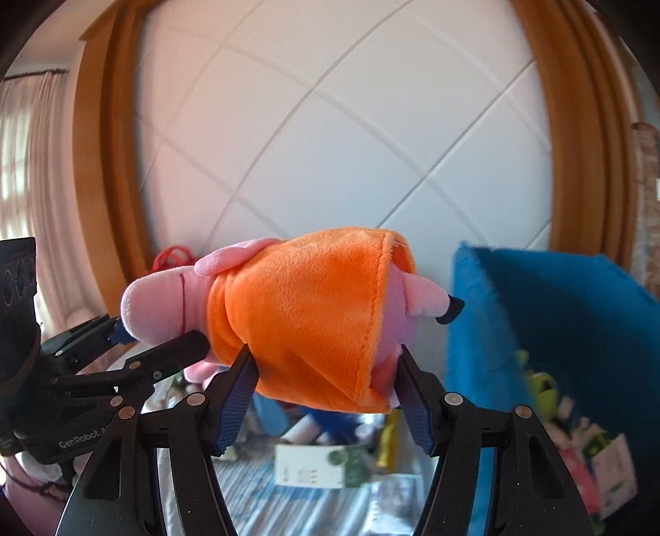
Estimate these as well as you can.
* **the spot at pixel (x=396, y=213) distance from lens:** 69.9 cm
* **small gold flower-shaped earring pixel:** small gold flower-shaped earring not visible
